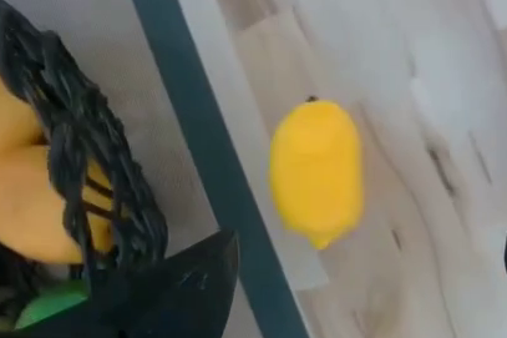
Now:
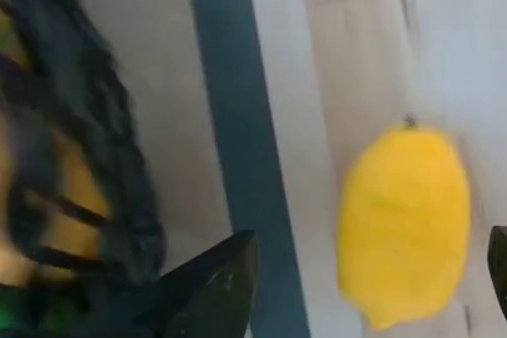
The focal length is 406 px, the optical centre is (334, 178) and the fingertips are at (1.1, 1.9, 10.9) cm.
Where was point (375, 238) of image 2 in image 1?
[297, 181]
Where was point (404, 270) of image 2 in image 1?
[319, 197]
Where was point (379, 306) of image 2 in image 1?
[313, 228]
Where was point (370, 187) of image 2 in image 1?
[287, 148]
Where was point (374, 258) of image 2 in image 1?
[298, 194]
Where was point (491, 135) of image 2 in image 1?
[379, 96]
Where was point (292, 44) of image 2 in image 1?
[227, 66]
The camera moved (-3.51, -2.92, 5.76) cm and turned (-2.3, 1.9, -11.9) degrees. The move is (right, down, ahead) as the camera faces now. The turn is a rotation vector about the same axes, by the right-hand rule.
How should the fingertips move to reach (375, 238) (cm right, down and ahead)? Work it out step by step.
Match in image 1: (297, 181)
Lens distortion: small
Without the rotation = (297, 181) rotated by (2.3, -1.9, 11.9) degrees = (285, 156)
Disparity in x = 285 - 375 = -90 px
Pixels from centre = 285 - 334 = -49 px
Depth = (focal length × move right - pixels from centre × move ahead) / disparity = (406 × (-3.51) - (-49) × 5.76) / (-90) = (-1425.06 - (-282.24)) / (-90) = -1142.82 / (-90) = 12.7 cm
Right of the camera = (x - centre x) × depth / focal length = (375 - 334) × 12.7 / 406 = 1.3 cm
Down from the camera = (y - centre y) × depth / focal length = (238 - 178) × 12.7 / 406 = 1.9 cm
Offset = (right, down, depth) - fingertips = (1.3, 1.9, 12.7) - (1.1, 1.9, 10.9) = (0.2, 0.0, 1.8) cm
Is that point where the fingertips would close? no
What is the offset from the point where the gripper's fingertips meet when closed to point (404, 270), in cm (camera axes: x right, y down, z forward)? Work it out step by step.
Match in image 1: (319, 197)
Lens distortion: small
Without the rotation = (319, 197) rotated by (2.3, -1.9, 11.9) degrees = (304, 176)
Disparity in x = 304 - 404 = -100 px
Pixels from centre = 304 - 334 = -30 px
Depth = (focal length × move right - pixels from centre × move ahead) / disparity = (406 × (-3.51) - (-30) × 5.76) / (-100) = (-1425.06 - (-172.8)) / (-100) = -1252.26 / (-100) = 12.5 cm
Right of the camera = (x - centre x) × depth / focal length = (404 - 334) × 12.5 / 406 = 2.2 cm
Down from the camera = (y - centre y) × depth / focal length = (270 - 178) × 12.5 / 406 = 2.8 cm
Offset = (right, down, depth) - fingertips = (2.2, 2.8, 12.5) - (1.1, 1.9, 10.9) = (1.1, 0.9, 1.6) cm
Is that point where the fingertips would close? maybe
